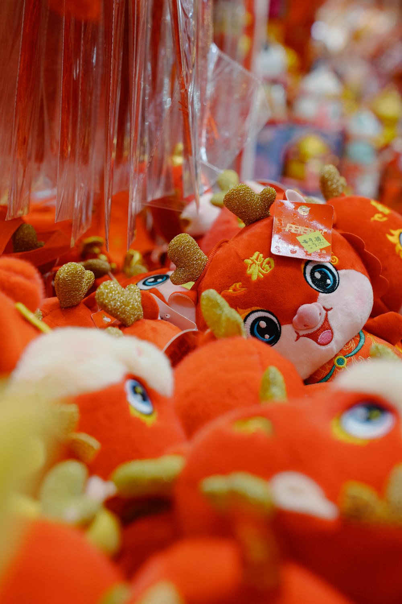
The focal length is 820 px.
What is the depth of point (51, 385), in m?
0.460
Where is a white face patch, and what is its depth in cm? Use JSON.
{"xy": [339, 321], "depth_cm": 62.1}
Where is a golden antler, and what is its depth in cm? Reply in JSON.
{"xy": [249, 202], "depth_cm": 63.7}
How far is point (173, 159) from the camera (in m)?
0.823
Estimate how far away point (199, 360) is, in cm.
52.6
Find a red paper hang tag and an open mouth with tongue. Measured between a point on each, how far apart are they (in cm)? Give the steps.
Red paper hang tag: pixel (302, 230), depth ≈ 63.3 cm
Open mouth with tongue: pixel (320, 332), depth ≈ 61.7 cm
Offset across the image ≈ 7.9 cm
Depth offset = 63.3 − 61.7 = 1.6 cm
Total distance = √(offset across the image² + depth offset²) = √(7.9² + 1.6²) = 8.1 cm
